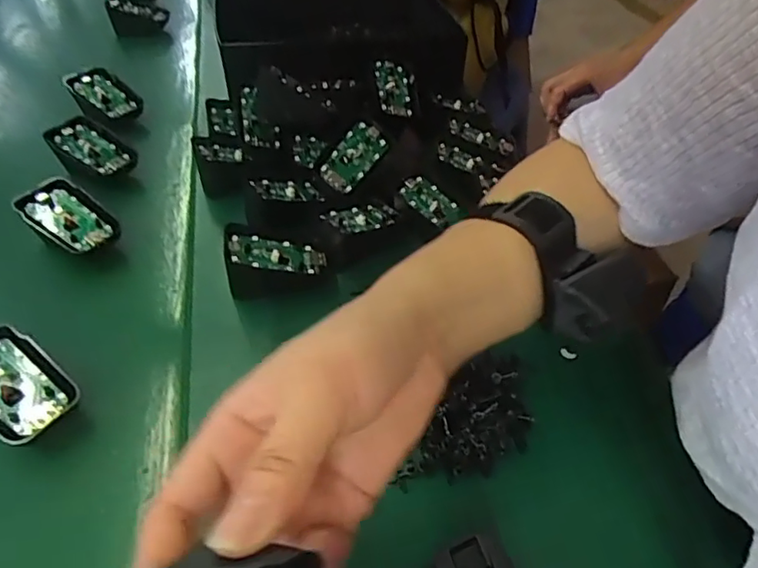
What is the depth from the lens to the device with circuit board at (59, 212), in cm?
42.3
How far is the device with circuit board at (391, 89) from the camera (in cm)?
52.7
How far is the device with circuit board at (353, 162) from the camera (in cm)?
47.1
